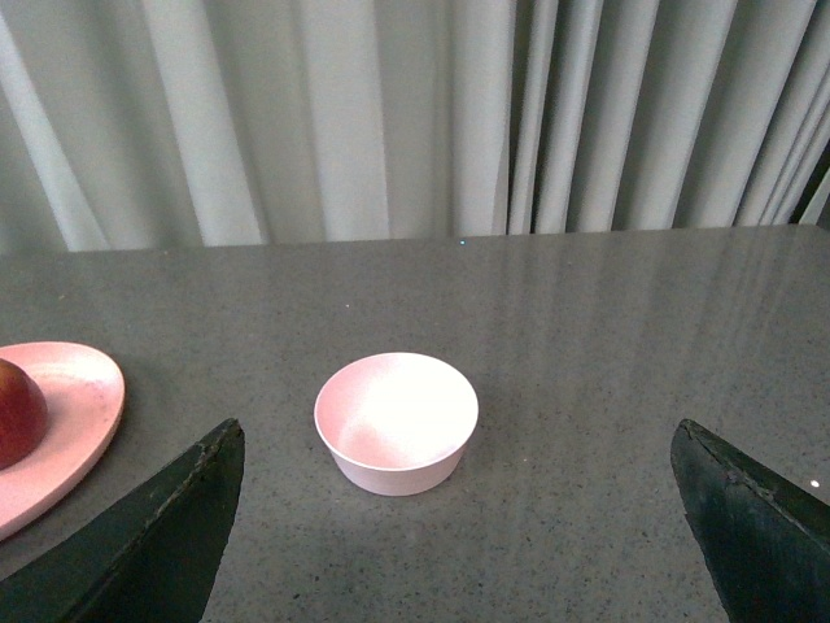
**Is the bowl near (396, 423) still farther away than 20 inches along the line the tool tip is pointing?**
No

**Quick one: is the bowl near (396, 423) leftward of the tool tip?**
Yes

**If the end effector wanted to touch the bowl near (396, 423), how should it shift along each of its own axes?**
Left 1.0 inches, then down 8.7 inches, then forward 9.9 inches

